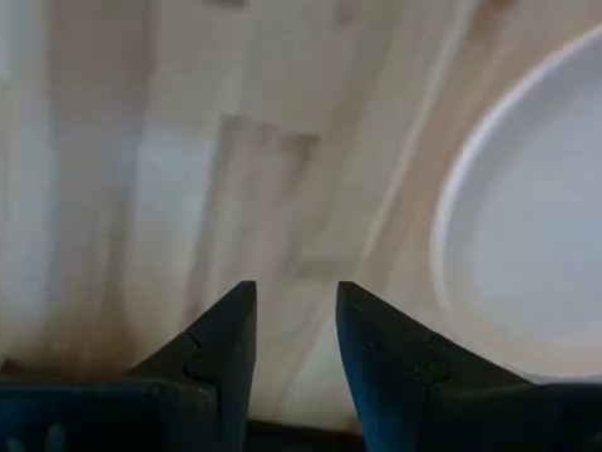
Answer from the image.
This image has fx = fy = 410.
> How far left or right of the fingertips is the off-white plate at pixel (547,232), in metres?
About 0.138m to the right.
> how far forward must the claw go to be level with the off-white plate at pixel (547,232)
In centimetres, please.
Still 10.3cm.
